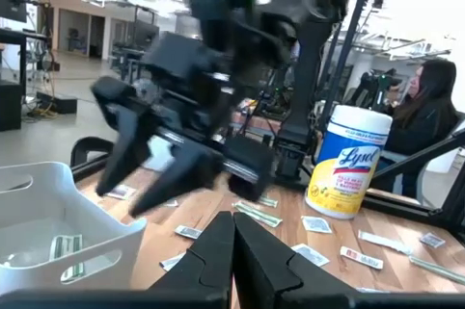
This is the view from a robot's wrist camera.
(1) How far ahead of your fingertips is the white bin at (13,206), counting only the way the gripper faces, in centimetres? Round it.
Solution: 27
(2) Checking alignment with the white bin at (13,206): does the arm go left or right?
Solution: left
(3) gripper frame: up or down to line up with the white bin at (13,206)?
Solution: down
